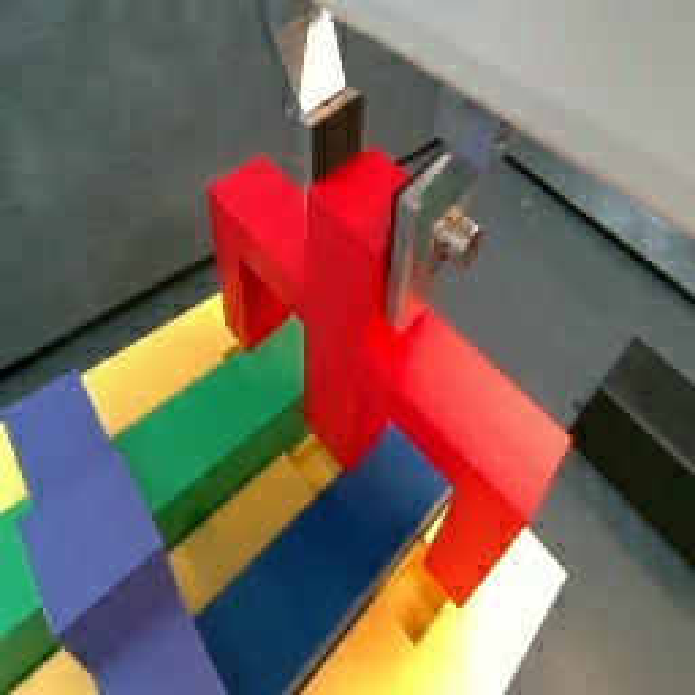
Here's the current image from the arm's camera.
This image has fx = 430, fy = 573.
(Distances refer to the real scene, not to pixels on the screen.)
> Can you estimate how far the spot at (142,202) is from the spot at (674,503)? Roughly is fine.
~42 centimeters
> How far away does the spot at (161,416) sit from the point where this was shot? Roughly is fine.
~20 centimeters
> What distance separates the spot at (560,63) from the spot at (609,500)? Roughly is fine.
~31 centimeters
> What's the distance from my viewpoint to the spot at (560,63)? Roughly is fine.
~6 centimeters
